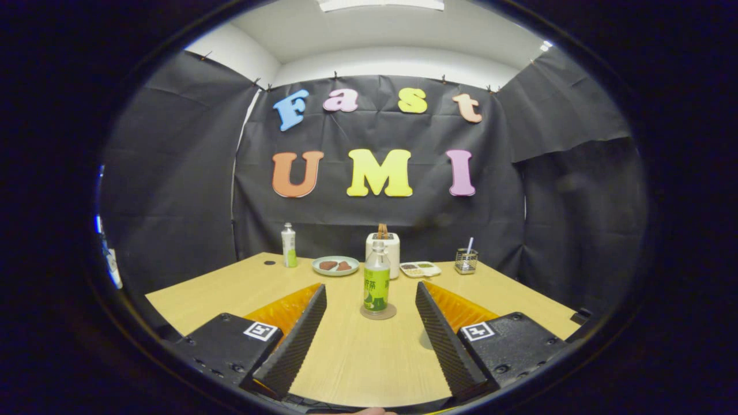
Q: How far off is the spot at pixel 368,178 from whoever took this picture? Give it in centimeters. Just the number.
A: 97.3
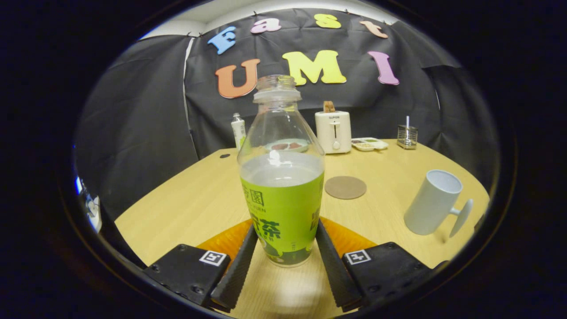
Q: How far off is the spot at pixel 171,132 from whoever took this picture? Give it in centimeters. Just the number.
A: 65.4
